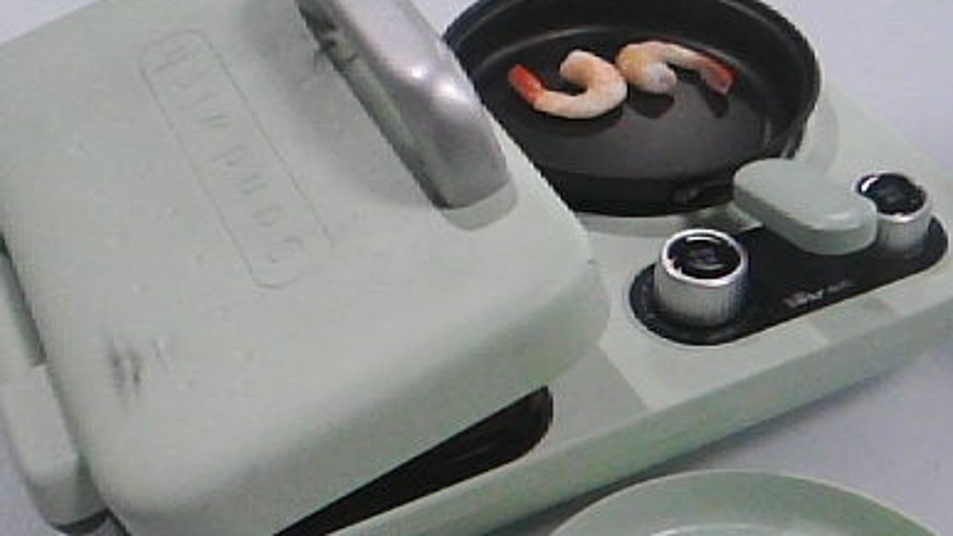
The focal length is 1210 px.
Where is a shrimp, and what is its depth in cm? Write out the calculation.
Location: (643, 62)
Opposite edges: (618, 66), (729, 66)
Apparent size = 729 - 618 = 111 px
Actual size ≈ 5.1 cm
Distance = focal length · actual size / apparent size = 1210 · 5.1 / 111 = 55.6 cm
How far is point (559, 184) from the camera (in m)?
0.478
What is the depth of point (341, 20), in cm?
38.5
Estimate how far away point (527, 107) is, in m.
0.538
